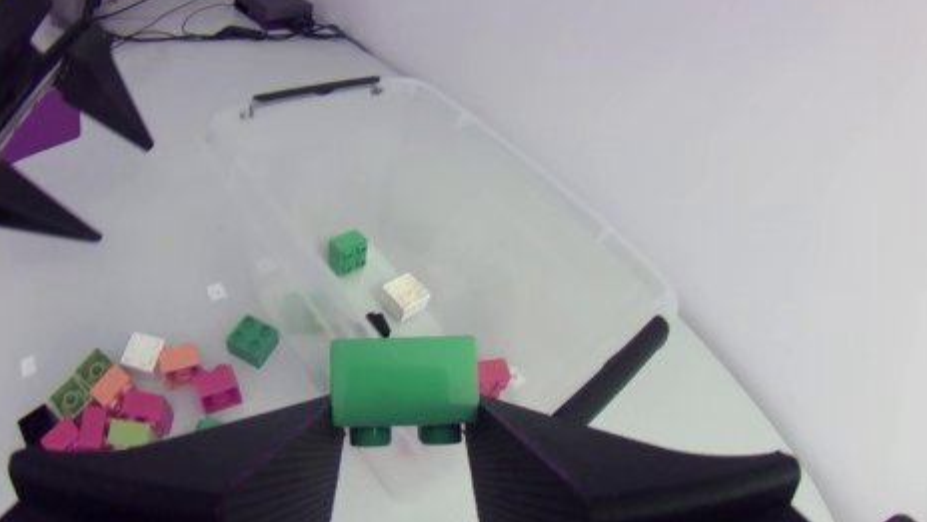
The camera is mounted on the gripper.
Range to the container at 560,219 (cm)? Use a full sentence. The container at 560,219 appears at a camera distance of 29.4 cm.
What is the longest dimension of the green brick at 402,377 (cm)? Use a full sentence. In real life, the green brick at 402,377 is about 3.2 cm long.
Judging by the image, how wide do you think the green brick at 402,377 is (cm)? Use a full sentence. The span of the green brick at 402,377 from edge to edge is 1.9 cm.
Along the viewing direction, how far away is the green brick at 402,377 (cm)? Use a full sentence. The distance from the camera to the green brick at 402,377 comes out to 9.6 cm.
